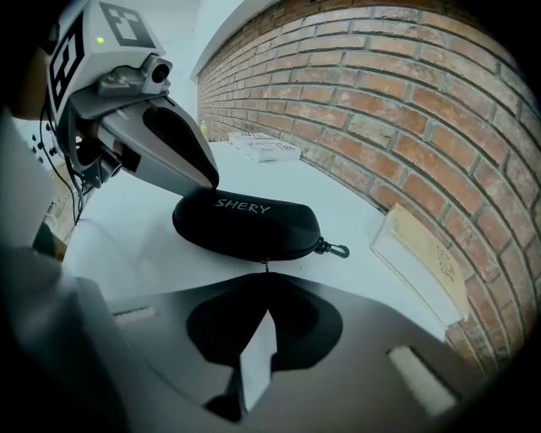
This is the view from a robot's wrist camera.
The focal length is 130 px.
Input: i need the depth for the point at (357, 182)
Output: Depth: 29.1 cm.
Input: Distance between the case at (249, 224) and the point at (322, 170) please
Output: Looks like 33.7 cm.
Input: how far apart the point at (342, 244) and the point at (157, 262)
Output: That's roughly 24.0 cm.
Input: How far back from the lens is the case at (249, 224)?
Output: It's roughly 11.7 cm from the lens.
